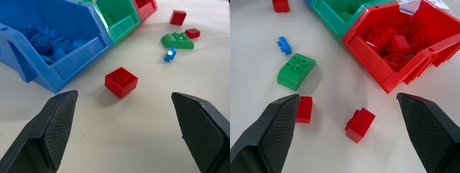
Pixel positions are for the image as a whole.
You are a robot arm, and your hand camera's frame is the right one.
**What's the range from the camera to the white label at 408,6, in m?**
Roughly 0.270 m.

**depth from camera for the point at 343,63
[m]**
Roughly 0.251 m.

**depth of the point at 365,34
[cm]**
Maybe 25.3 cm.

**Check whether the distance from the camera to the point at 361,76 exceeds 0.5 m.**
No

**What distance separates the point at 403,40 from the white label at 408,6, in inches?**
Roughly 3.3 in in a straight line.

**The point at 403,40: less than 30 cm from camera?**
Yes

